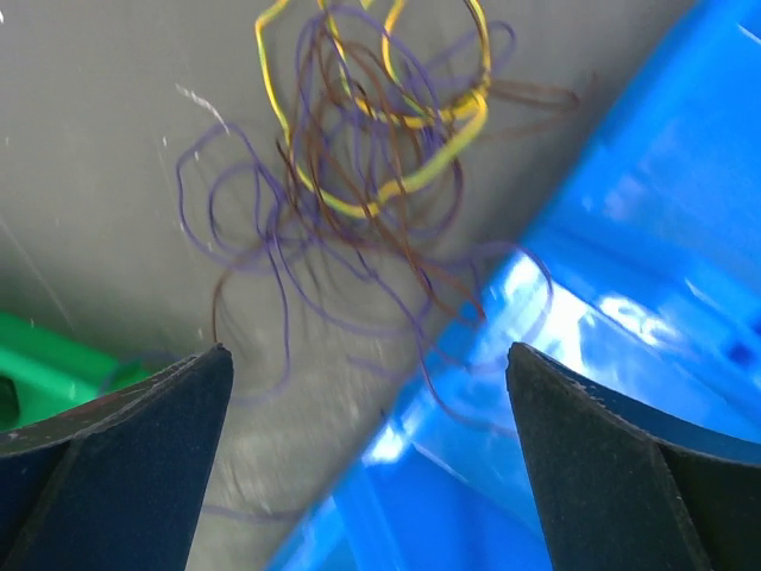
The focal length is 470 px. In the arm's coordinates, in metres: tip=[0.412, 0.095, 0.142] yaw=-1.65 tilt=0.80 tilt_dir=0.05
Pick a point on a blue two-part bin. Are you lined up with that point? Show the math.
Blue two-part bin: at (648, 237)
Spot straight below the gripper: (399, 308)
Error right in the image ≈ 0.094 m
Error up in the image ≈ 0.038 m
Image right, in the arm's axes = (cos(yaw), sin(yaw)) = (cos(-1.65), sin(-1.65)) = (-0.079, -0.997)
Image up, in the arm's axes = (-sin(yaw), cos(yaw)) = (0.997, -0.079)
Move = error right × image right + error up × image up = 0.094 × (-0.079, -0.997) + 0.038 × (0.997, -0.079) = (0.030, -0.097) m
Target = tip + move = (0.412, 0.095) + (0.030, -0.097) = (0.442, -0.002) m
Distance to move = √(0.030² + (-0.097)²) = 0.102 m
Lined up (within 0.02 m)? 0.102 ≥ 0.02, so no
